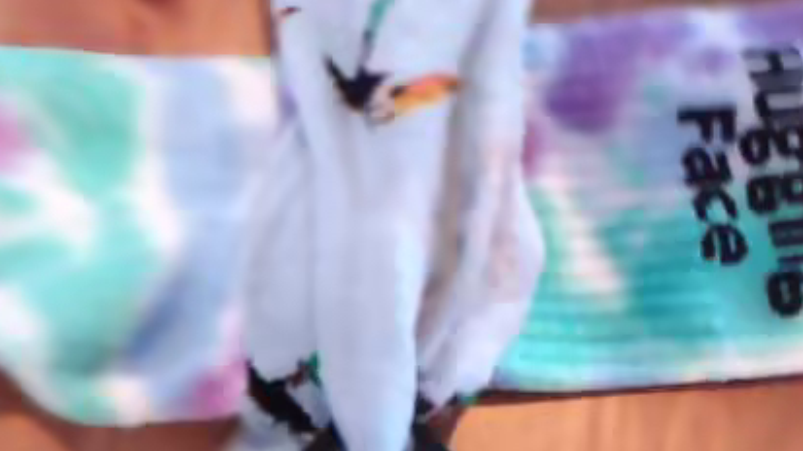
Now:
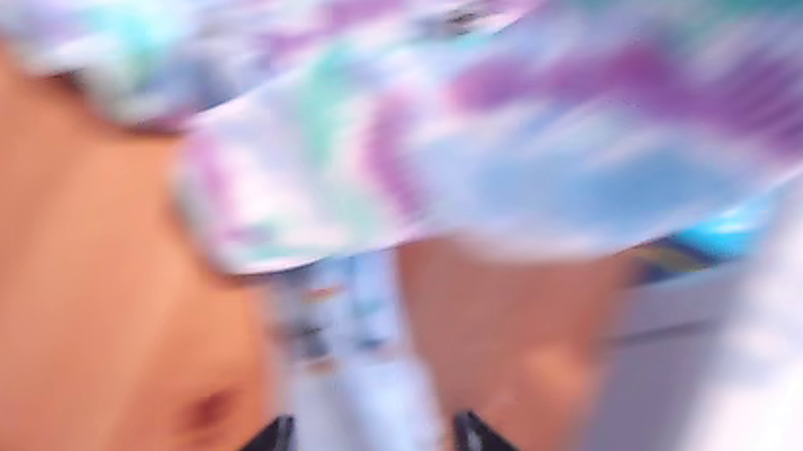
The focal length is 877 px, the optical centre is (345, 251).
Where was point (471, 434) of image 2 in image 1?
on the gripper
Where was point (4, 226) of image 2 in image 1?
out of view
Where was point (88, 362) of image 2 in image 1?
out of view
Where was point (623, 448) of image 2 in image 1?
out of view
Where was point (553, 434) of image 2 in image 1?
out of view
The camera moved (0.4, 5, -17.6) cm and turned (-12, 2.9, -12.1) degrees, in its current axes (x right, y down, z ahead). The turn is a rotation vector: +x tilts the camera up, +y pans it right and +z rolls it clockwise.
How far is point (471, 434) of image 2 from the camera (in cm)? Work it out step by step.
Same point in image 1: it moves with the camera, so can't triangulate
Depth by eye: about 12.4 cm
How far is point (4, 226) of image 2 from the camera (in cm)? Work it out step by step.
Same point in image 1: out of view, so can't triangulate
Depth by eye: about 33.0 cm
